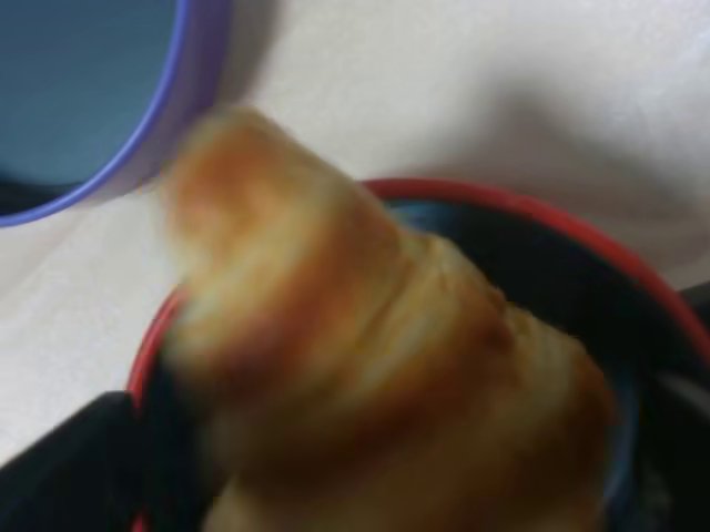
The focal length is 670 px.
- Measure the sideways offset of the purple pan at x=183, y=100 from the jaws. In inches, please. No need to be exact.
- Left by 2 inches
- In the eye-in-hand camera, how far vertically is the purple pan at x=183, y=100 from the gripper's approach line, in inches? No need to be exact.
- Up by 2 inches
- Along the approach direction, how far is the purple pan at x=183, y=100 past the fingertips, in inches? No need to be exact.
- 4 inches
